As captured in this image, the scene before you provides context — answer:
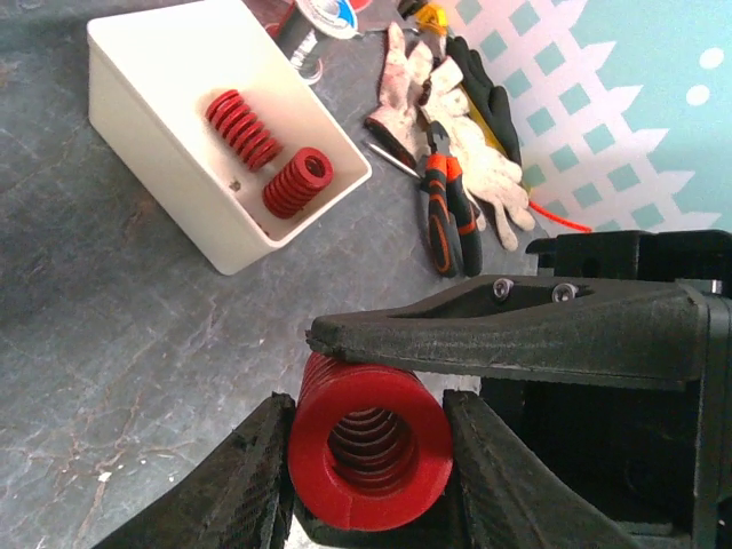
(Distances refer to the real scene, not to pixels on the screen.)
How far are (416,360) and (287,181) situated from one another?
0.236 metres

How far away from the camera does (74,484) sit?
0.207m

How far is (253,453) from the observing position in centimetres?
7.1

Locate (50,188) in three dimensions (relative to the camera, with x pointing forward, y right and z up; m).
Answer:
(0.246, -0.180, 0.051)

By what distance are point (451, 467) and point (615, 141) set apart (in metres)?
0.610

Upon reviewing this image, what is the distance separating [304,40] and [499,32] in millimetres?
335

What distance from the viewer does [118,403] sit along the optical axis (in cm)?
22.9

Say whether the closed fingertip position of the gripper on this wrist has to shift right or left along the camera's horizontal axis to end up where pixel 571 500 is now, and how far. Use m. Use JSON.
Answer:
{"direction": "right", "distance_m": 0.025}

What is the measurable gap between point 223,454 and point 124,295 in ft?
0.707

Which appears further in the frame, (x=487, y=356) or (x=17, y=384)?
(x=17, y=384)

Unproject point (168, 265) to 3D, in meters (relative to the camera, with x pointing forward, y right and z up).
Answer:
(0.271, -0.125, 0.008)

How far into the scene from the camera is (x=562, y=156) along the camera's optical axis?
0.619 meters

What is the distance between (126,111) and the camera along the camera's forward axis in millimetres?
236

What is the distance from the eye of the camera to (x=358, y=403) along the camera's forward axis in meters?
0.081

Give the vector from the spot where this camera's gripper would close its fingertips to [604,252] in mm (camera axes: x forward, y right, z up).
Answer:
(30, 65, 41)

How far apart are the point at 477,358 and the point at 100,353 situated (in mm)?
220

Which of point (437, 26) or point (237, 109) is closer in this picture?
point (237, 109)

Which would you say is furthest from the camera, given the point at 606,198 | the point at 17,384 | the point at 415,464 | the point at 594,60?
the point at 606,198

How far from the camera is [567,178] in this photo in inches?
24.81

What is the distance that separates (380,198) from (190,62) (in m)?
0.185

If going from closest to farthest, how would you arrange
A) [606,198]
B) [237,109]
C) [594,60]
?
[237,109], [594,60], [606,198]

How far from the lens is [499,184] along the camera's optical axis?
1.774 ft

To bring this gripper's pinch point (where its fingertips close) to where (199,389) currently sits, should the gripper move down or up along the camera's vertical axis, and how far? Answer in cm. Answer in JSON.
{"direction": "down", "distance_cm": 3.0}

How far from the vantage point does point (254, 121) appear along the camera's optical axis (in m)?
0.314

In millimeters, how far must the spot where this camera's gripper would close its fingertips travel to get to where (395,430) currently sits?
4

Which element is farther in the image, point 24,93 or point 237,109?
point 237,109

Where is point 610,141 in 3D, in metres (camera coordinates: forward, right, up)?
(0.575, 0.308, 0.180)
